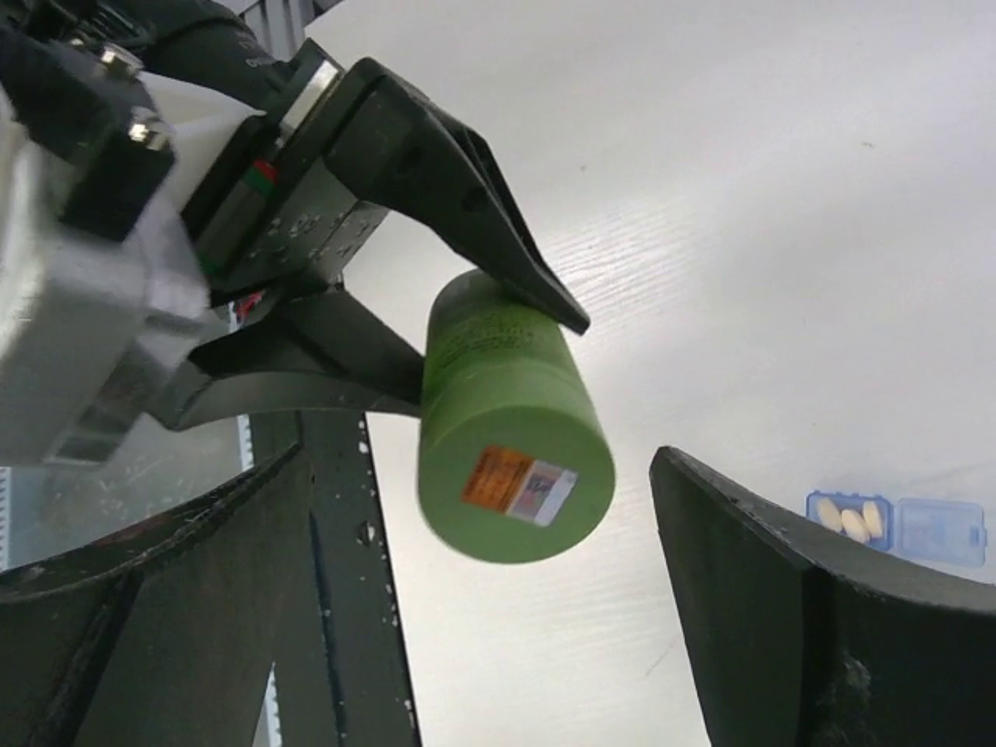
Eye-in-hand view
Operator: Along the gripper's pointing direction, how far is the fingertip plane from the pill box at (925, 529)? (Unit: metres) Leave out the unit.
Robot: 0.055
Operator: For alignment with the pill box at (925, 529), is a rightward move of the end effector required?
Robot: yes
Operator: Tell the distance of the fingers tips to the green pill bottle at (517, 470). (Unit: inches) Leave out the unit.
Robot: 0.4
